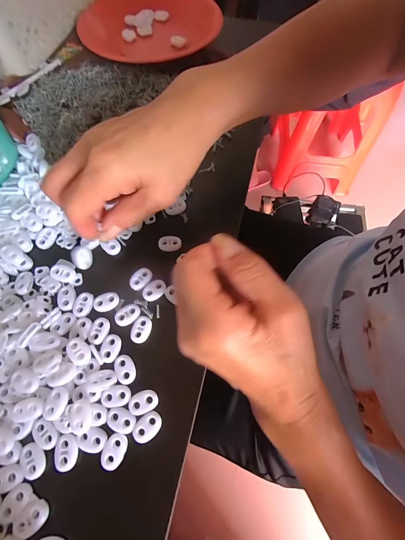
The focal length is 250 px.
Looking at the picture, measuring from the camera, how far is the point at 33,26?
351mm

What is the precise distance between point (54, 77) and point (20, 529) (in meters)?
0.47

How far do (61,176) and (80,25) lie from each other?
11.71 inches

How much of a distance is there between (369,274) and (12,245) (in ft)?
1.10

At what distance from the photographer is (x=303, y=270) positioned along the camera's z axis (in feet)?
1.15

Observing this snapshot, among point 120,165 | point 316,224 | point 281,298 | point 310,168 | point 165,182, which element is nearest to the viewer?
point 281,298

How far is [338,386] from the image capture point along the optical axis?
10.11 inches

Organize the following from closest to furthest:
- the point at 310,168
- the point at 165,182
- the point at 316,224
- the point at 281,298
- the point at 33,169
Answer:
the point at 281,298 → the point at 165,182 → the point at 33,169 → the point at 316,224 → the point at 310,168

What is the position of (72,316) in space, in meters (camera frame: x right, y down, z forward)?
(-0.115, 0.041, 0.223)

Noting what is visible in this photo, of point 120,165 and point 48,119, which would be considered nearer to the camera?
point 120,165

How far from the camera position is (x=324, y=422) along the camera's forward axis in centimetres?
14.7

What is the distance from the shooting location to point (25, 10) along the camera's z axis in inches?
13.21

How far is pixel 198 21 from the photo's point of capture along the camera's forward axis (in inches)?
16.99

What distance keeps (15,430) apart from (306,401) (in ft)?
0.69

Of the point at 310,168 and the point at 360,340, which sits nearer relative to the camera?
the point at 360,340

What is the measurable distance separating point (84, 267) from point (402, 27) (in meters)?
0.34

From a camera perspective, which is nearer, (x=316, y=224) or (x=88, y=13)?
(x=88, y=13)

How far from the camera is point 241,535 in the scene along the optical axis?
2.799ft

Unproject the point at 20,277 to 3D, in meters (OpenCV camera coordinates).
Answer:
(-0.170, 0.007, 0.236)

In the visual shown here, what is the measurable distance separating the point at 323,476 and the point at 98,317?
195mm

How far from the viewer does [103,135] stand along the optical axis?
6.65 inches

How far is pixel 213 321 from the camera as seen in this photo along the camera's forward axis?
133 mm

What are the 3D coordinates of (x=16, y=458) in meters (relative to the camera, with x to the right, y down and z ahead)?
(-0.136, 0.139, 0.185)
